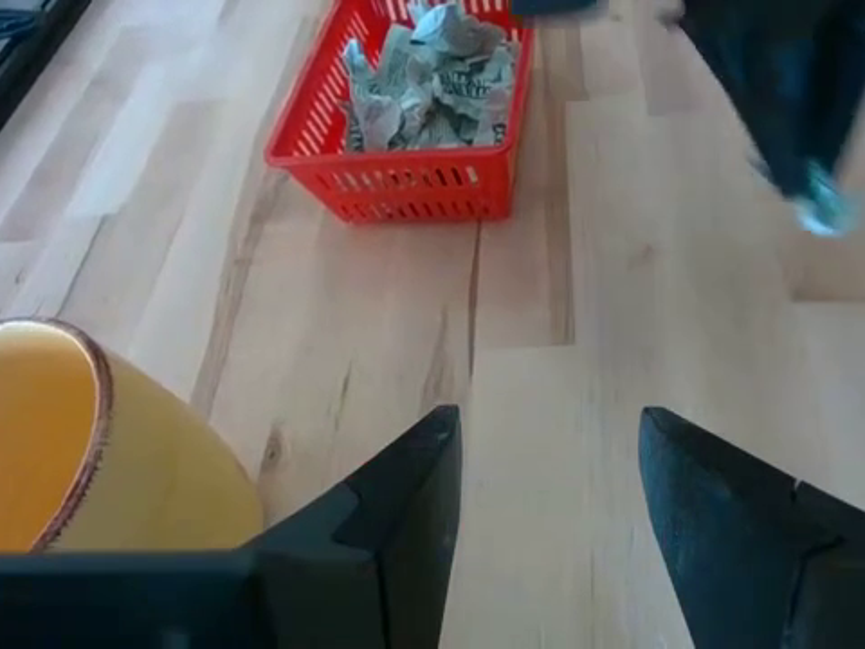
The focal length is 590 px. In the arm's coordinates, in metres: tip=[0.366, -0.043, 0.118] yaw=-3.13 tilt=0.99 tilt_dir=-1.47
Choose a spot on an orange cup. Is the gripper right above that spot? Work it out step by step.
Orange cup: pixel (44, 453)
Where the gripper would land: (575, 578)
Error right in the image ~ -0.168 m
Error up in the image ~ 0.029 m
Image right, in the arm's axes = (cos(yaw), sin(yaw)) = (cos(-3.13), sin(-3.13)) = (-1.000, -0.012)
Image up, in the arm's axes = (-sin(yaw), cos(yaw)) = (0.012, -1.000)
Move = error right * image right + error up * image up = -0.168 * (-1.000, -0.012) + 0.029 * (0.012, -1.000) = (0.168, -0.027) m
Target = tip + move = (0.366, -0.043) + (0.168, -0.027) = (0.534, -0.070) m
Length of the move = sqrt(0.168**2 + (-0.027)**2) = 0.170 m
Lined up (within 0.02 m)? 0.170 >= 0.02, so no
